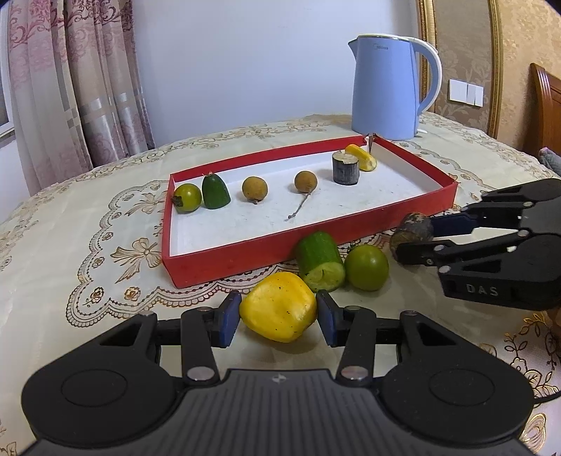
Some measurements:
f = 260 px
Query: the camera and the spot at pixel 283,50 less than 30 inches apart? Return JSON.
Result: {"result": false}
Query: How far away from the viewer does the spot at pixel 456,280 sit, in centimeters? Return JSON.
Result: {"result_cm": 12.3}
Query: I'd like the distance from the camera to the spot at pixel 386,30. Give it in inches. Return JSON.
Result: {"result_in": 30.6}
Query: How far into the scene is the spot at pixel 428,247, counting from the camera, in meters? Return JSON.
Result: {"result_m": 0.171}
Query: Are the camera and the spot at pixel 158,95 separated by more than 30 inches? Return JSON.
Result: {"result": true}
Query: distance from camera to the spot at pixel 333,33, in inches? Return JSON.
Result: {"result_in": 36.5}
